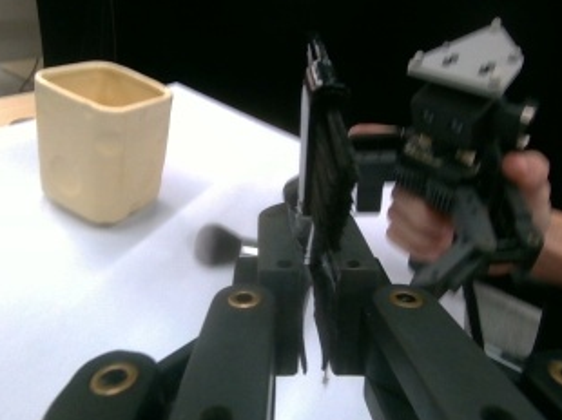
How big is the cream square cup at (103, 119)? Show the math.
True span ≈ 13.8 cm
Endpoints: (103, 62), (103, 223)
Span in pixels = 223 - 62 = 161 px
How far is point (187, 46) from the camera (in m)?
1.048
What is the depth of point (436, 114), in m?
0.234
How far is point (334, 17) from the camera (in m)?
0.877
